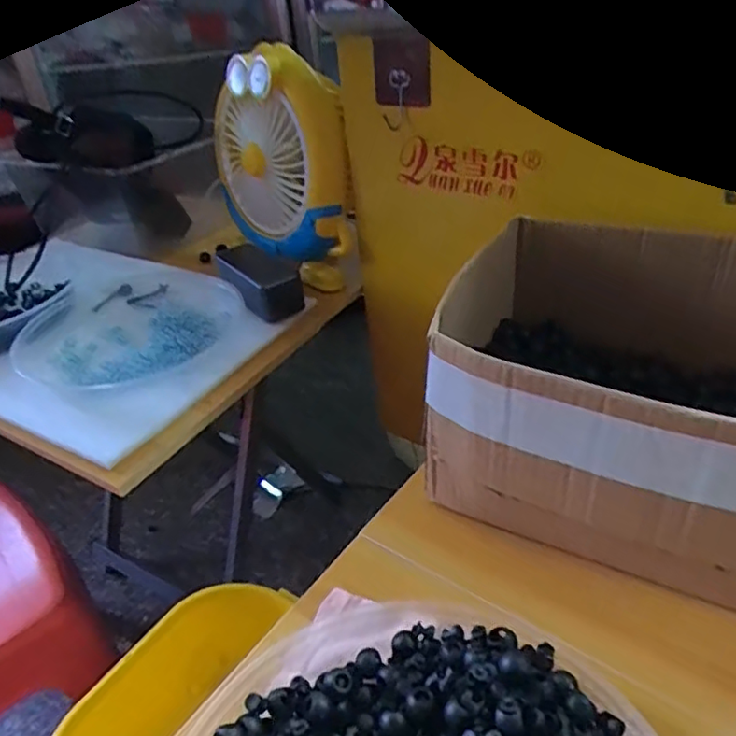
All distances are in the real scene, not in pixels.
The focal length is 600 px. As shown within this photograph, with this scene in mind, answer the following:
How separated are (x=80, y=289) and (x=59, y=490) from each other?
25.40 inches

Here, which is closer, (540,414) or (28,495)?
(540,414)

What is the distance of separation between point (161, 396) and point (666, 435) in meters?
0.48

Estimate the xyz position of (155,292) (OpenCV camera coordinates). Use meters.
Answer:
(-0.272, -0.096, 0.763)

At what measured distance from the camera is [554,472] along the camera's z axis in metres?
0.35

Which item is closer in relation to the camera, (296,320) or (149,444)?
(149,444)

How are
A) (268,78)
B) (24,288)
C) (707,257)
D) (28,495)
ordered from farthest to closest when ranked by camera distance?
(28,495) > (24,288) > (268,78) > (707,257)

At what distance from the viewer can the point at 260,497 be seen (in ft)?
3.95

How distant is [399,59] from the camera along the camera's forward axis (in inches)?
21.97

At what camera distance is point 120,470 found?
1.700 ft

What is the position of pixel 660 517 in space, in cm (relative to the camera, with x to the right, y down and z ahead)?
(16.0, 8.2, 32.7)

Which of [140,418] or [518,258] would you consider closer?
[518,258]

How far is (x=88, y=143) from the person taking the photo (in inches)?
32.82

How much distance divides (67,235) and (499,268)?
75.0 centimetres

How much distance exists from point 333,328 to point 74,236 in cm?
88.4

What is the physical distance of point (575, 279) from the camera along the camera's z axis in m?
0.52

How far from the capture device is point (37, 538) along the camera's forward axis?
0.73 metres

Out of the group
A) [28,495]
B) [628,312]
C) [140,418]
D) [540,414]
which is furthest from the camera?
[28,495]

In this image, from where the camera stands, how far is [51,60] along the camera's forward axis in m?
1.30

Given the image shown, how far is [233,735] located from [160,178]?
2.475 ft

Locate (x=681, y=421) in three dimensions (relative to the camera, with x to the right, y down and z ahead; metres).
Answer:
(0.150, 0.026, 0.287)

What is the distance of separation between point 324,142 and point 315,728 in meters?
0.58

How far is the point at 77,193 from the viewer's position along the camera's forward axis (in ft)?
2.96
